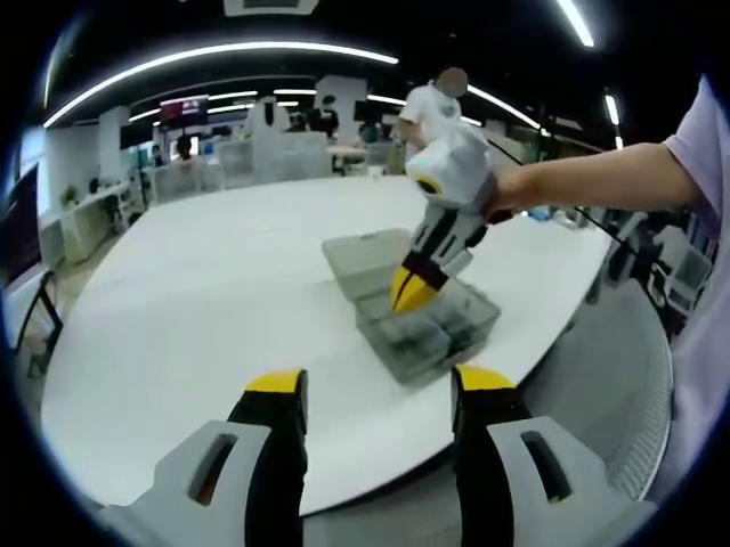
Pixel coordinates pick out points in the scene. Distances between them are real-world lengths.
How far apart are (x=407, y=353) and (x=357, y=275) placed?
0.144m

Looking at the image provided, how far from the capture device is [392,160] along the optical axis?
3096 millimetres

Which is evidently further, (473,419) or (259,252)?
(259,252)

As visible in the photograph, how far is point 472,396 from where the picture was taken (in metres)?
0.080

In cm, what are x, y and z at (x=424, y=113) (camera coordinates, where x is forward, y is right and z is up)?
(144.3, 35.5, 106.6)

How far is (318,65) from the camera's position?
380.0 cm

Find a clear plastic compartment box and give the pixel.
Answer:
(428, 331)

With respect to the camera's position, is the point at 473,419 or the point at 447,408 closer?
the point at 473,419

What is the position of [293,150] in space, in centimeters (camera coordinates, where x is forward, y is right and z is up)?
(122.3, -45.9, 65.0)

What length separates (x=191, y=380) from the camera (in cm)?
20.0

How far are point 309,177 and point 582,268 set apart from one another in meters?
1.392

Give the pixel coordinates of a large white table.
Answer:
[205,308]

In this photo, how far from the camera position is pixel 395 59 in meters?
3.034

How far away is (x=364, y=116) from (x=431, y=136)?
2.485 m

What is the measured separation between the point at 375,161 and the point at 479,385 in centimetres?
320.4

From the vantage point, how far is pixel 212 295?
33.8 cm

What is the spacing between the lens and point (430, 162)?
206mm

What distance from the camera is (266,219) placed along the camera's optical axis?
2.126 ft

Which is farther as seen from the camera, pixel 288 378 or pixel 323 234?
pixel 323 234
